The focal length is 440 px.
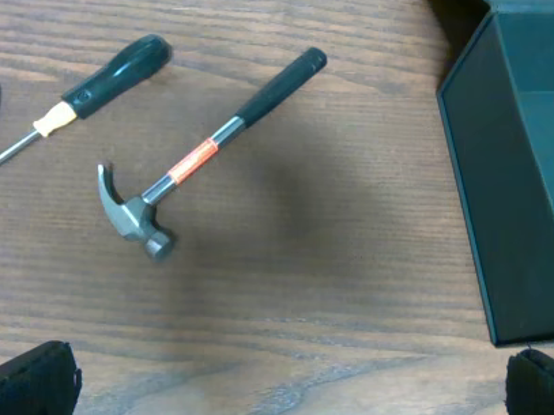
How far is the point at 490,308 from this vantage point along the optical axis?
257mm

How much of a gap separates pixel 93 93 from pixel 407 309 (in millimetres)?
238

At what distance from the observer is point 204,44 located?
0.321m

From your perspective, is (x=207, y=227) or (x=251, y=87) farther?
(x=251, y=87)

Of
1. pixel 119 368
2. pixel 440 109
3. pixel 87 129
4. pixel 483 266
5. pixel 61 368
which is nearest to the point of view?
pixel 61 368

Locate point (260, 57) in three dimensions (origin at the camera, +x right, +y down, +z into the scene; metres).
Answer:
(-0.011, -0.107, 0.319)

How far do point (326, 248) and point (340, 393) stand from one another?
0.083 metres

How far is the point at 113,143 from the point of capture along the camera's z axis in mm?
288

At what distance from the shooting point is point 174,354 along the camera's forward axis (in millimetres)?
244

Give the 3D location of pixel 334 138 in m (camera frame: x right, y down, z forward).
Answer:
(0.039, -0.047, 0.299)

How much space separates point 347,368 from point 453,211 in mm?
122

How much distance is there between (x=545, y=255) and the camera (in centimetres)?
20.6

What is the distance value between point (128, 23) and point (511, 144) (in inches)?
10.57

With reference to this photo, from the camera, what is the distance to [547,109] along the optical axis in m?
0.314

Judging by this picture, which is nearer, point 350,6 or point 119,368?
point 119,368

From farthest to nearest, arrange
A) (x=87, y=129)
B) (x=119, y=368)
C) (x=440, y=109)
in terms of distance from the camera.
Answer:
(x=440, y=109) → (x=87, y=129) → (x=119, y=368)

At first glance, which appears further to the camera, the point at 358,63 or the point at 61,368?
the point at 358,63

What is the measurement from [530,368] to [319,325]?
17.4 cm

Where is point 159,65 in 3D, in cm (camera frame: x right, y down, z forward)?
(-8.0, -9.7, 30.8)

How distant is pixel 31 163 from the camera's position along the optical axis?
280 millimetres

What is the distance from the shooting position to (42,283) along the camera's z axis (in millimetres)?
253

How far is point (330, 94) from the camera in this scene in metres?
0.312

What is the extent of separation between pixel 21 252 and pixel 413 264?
23.2 cm
